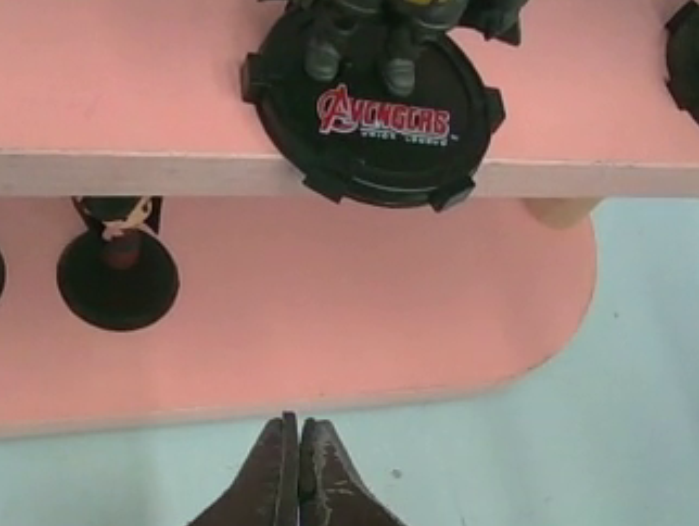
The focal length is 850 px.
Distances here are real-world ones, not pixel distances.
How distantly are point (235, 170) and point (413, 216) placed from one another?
0.736 ft

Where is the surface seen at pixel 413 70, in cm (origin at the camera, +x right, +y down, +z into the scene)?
(1.4, -4.2, 19.1)

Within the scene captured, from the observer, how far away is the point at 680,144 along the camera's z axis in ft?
0.725

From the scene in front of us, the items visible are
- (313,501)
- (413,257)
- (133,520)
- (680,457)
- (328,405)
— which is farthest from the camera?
(680,457)

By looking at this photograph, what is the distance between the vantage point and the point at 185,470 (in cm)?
33.1

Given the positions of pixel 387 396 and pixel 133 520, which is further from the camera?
pixel 387 396

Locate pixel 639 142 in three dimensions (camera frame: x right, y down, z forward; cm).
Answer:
(7.1, -2.9, 21.6)

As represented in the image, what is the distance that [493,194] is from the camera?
20.9cm

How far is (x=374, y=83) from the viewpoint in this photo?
7.44 inches

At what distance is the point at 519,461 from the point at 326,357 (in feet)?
0.357

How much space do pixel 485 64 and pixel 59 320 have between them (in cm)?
19.0

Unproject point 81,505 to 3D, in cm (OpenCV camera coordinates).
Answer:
(-10.2, 9.2, 31.0)

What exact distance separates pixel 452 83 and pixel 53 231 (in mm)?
197

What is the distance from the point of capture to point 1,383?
0.296m

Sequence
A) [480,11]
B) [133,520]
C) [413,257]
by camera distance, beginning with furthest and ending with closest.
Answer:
[413,257], [133,520], [480,11]

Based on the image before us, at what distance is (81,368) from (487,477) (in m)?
0.183

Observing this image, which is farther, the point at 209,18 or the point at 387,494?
the point at 387,494

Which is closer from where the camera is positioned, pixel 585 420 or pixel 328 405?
pixel 328 405

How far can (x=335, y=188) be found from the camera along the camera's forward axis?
17.6cm

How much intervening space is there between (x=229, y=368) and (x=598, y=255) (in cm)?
22.9

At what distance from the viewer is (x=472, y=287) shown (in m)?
0.388

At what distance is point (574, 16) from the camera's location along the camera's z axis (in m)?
0.232

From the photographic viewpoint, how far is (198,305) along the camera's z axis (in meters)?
0.338
